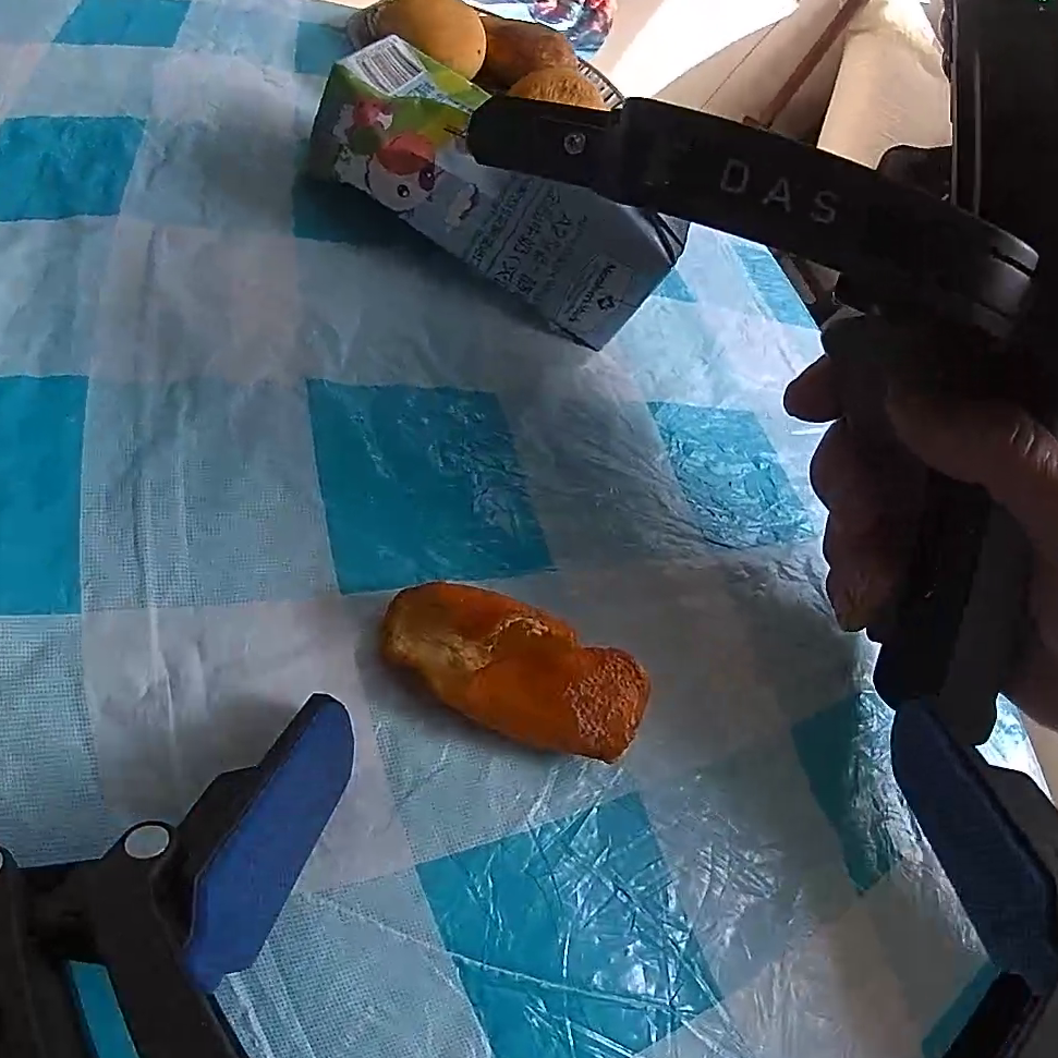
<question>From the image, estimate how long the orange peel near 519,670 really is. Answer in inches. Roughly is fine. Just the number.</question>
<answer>2</answer>
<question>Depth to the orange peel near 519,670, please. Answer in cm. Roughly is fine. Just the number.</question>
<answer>12</answer>
